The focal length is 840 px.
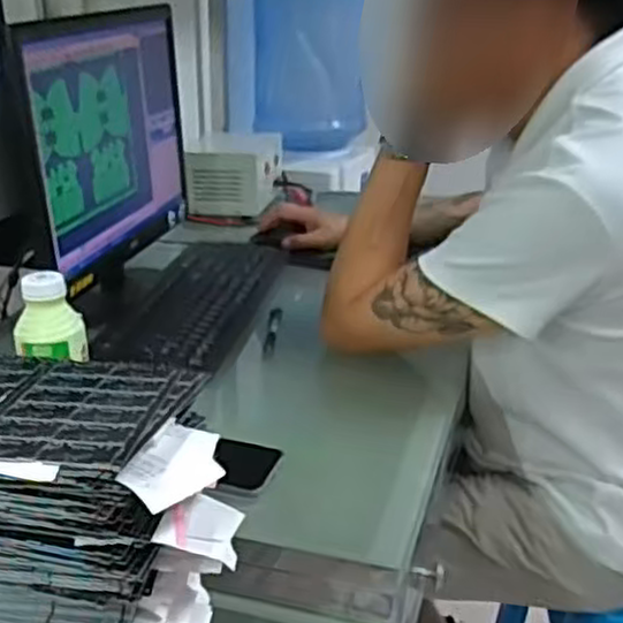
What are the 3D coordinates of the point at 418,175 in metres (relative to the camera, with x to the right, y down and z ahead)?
(0.115, -0.148, 0.992)

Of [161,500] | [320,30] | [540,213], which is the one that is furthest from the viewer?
[320,30]

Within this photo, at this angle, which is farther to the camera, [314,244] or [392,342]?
[314,244]

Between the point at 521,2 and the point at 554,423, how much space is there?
0.443m

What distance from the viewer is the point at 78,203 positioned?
0.980 m

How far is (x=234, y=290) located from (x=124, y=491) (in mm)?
734

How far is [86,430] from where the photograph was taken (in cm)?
40.7

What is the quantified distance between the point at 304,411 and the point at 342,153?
0.963 m

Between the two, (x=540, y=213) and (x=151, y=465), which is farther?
(x=540, y=213)

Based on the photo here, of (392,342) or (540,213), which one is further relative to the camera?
(392,342)

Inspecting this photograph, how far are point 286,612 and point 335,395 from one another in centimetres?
44.4

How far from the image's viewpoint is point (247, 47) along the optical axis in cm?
182.6

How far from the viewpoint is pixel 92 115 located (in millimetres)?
1012

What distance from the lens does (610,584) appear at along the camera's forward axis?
0.997m

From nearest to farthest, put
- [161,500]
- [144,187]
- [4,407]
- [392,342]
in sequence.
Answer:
[161,500] → [4,407] → [392,342] → [144,187]

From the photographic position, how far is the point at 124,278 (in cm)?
115.0

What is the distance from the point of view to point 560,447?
38.69 inches

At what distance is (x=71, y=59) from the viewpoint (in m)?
0.961

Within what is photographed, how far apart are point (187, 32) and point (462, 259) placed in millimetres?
984

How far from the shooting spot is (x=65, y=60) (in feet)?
3.105

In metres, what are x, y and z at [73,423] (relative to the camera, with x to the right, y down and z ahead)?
(-0.122, 0.057, 0.415)

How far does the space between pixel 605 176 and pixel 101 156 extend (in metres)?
0.563

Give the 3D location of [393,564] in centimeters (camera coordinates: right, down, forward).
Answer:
(6.3, 19.7, 64.7)
